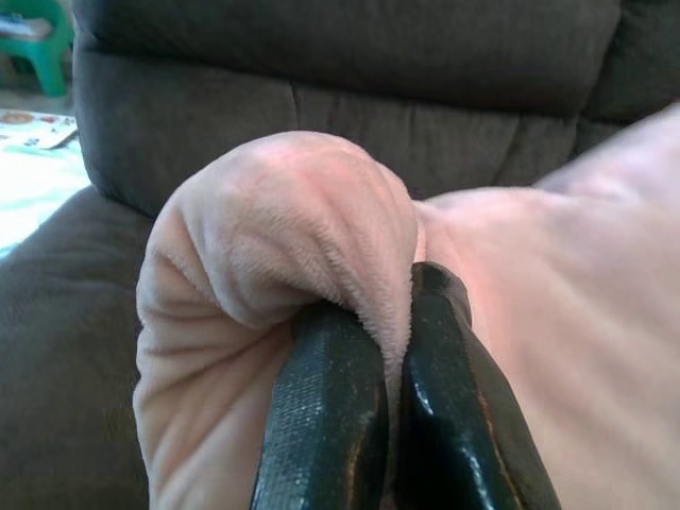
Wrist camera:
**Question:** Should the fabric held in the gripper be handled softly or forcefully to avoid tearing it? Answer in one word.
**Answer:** Softly

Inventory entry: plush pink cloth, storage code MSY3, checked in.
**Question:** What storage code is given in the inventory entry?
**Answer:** Storage code MSY3

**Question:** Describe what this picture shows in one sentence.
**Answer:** A dark two-fingered gripper is pinching a fold of soft, pale pink fabric in front of a dark sofa.

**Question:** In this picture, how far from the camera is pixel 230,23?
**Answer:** 49.6 cm

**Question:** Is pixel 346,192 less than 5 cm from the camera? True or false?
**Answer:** false

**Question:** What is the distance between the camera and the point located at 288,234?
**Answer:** 6.7 cm

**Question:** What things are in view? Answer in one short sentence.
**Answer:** There is a pale pink plush cloth, a dark sofa, two black gripper fingers and part of a green plastic piece of furniture.

